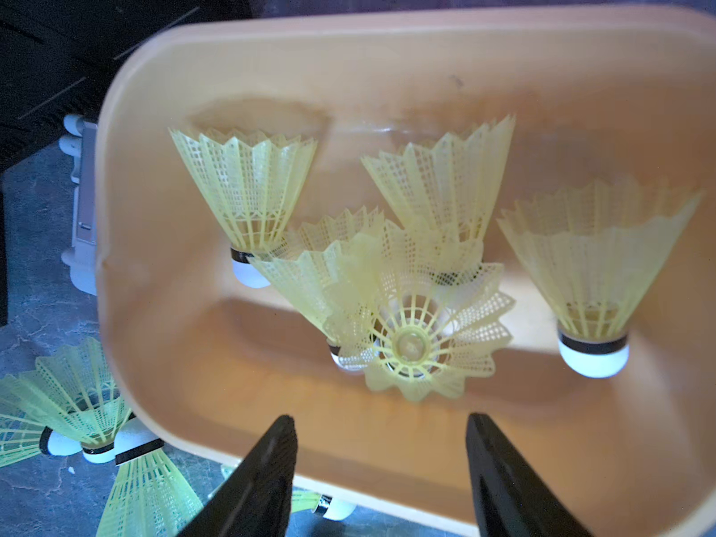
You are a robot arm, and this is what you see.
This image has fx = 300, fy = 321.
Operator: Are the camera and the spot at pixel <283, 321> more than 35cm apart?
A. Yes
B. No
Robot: B
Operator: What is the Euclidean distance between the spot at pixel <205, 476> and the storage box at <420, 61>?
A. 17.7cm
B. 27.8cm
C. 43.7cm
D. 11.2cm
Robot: B
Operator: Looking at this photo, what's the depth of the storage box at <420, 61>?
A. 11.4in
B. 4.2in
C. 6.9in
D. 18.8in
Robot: B
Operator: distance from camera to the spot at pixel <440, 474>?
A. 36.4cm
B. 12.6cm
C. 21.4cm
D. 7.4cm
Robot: B
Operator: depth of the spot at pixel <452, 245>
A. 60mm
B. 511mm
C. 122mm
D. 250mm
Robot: C
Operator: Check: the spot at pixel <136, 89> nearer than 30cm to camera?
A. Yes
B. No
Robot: A
